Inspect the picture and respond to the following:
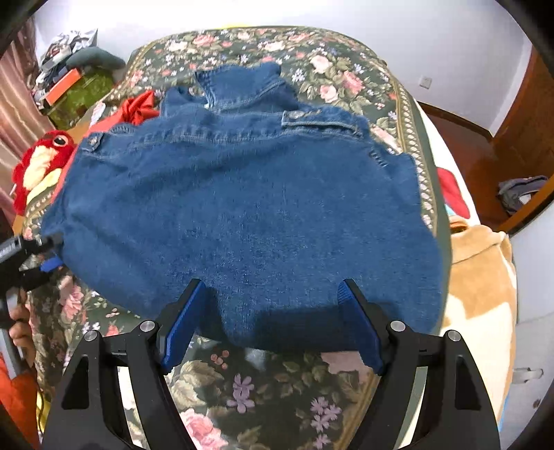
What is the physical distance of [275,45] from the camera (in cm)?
36.8

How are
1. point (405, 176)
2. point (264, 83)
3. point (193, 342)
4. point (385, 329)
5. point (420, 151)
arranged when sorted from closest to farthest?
point (385, 329)
point (193, 342)
point (405, 176)
point (264, 83)
point (420, 151)

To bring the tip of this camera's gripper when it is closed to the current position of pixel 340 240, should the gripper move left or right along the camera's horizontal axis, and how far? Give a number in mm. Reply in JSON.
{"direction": "right", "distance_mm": 47}

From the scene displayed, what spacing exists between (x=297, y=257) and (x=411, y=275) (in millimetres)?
85

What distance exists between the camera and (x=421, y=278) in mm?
124

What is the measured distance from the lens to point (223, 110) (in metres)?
0.210

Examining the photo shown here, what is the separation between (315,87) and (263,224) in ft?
0.984

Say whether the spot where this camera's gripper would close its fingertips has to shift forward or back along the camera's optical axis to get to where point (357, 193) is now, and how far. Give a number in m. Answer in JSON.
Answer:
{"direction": "forward", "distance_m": 0.028}

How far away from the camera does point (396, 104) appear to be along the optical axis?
1.005 ft

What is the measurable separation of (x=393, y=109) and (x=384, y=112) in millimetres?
28

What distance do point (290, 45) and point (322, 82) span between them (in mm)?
171

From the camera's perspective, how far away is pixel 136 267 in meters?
0.130

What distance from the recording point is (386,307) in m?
0.117

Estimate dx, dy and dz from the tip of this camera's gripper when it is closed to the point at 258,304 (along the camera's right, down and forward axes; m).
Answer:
(-0.008, 0.008, -0.008)

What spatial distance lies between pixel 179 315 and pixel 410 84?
5.485 feet

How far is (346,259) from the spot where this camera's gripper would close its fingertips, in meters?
0.051

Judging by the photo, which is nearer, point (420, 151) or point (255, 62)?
point (420, 151)

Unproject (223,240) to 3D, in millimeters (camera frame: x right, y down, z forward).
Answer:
(-32, 7, 141)

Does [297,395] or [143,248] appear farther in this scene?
[143,248]

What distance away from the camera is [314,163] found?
16.8 centimetres

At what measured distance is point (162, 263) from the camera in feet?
0.434

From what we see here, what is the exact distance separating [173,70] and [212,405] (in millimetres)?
572

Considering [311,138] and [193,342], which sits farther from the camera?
[311,138]

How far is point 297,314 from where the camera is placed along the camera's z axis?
0.119m

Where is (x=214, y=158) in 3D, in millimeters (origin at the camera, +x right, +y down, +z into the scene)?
(-49, -62, 176)

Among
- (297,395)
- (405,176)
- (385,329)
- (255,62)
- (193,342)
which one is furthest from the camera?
(255,62)

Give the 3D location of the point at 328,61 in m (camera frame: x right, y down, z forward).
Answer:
(0.110, -0.318, 0.304)
